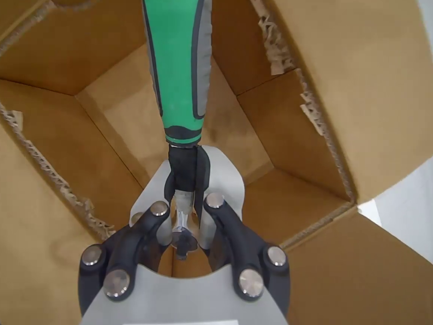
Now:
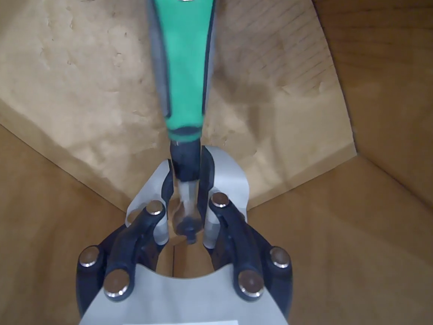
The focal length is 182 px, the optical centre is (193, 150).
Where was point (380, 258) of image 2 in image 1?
[281, 198]
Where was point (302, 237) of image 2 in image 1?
[248, 202]
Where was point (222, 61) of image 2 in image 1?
[207, 116]
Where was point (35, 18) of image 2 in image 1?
[138, 93]
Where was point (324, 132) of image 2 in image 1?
[256, 151]
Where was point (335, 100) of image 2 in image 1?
[257, 135]
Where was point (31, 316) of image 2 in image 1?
[115, 206]
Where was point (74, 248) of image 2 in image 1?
[128, 194]
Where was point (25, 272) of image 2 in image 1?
[113, 190]
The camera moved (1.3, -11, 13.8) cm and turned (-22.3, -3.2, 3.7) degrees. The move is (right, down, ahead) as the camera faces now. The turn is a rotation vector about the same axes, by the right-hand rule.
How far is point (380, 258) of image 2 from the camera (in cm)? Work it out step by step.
In image 1: (281, 198)
Lens distortion: too large to triangulate
Depth by eye ≈ 10.8 cm
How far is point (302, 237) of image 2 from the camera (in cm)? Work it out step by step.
In image 1: (248, 202)
Lens distortion: small
Without the rotation = (248, 202) rotated by (22.3, 3.2, -3.7) degrees = (259, 126)
Disparity in y = 126 - 237 = -111 px
Pixels from centre = 126 - 150 = -24 px
Depth = (focal length × move down - pixels from centre × move ahead) / disparity = (182 × (-11) - (-24) × 13.8) / (-111) = (-2002 - (-331.2)) / (-111) = -1670.8 / (-111) = 15.1 cm
